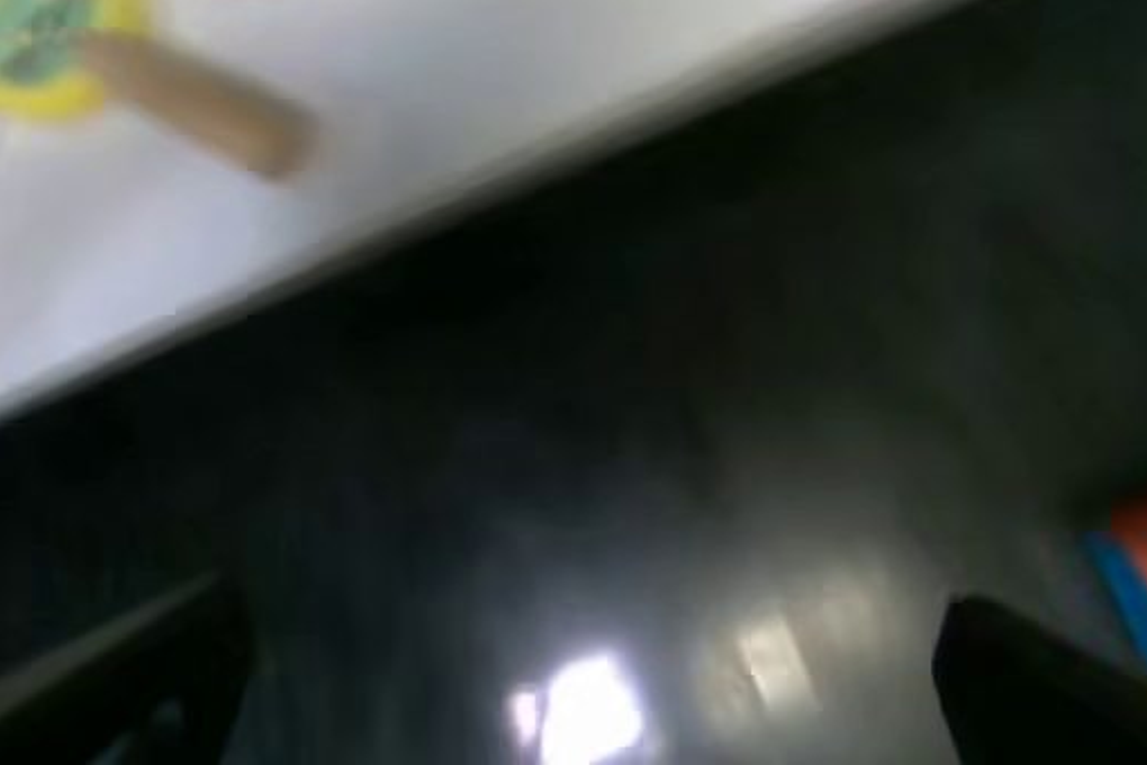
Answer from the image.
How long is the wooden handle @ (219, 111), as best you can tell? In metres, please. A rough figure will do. close to 0.06 metres
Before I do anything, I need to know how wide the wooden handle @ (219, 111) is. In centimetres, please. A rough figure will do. 2 centimetres or so.
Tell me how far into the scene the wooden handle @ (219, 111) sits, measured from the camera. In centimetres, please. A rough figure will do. I'd estimate 18 centimetres.
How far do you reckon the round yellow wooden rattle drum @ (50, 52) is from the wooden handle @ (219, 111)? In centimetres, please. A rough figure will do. 5 centimetres
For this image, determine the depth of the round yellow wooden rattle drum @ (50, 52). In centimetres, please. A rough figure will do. Roughly 19 centimetres from the viewpoint.
